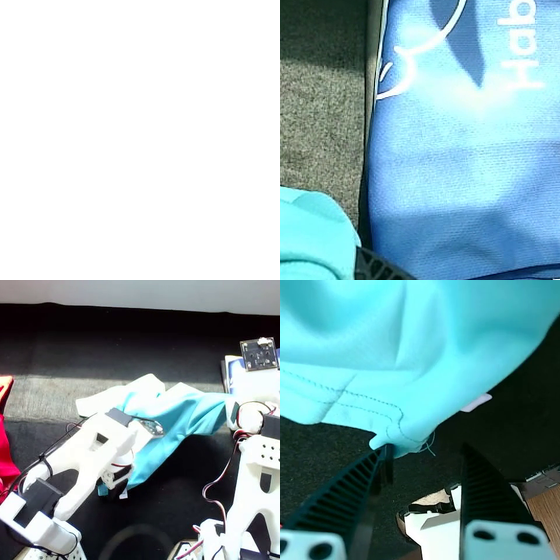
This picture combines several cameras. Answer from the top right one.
From the surface at [483, 73], how far is the blue shirt at pixel [535, 132]? (in millimetres) Roughly is fine. -> 37mm
Can you tell me which is farther away, the surface at [318, 265] or the surface at [528, 112]? -> the surface at [528, 112]
I'd like to know the distance between the surface at [396, 26] and the surface at [318, 265]. (in millimetres) Roughly is fine. -> 154mm
Tell me the distance from the viewpoint to the blue shirt at pixel [535, 132]. (in millimetres) Roughly is fine. -> 229mm
Estimate the camera's range to the surface at [452, 174]. (in millimetres) Roughly is fine. -> 217mm
What is the Euclidean distance between the surface at [454, 195] and the surface at [452, 174]? (in millimetres) Roughly is fine. -> 10mm
How far into the scene is the surface at [467, 15], counting from the camera? (in millimetres) Roughly is fine. -> 245mm
